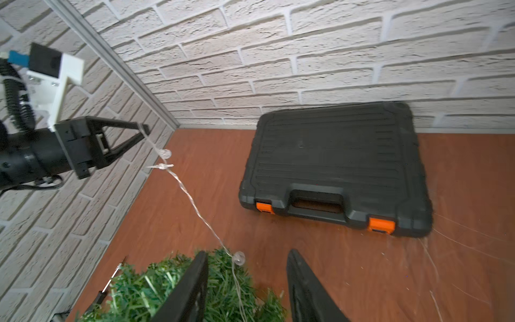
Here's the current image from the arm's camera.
Find the black tool case and give the pixel. Answer: (334, 156)
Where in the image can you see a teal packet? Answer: no teal packet visible
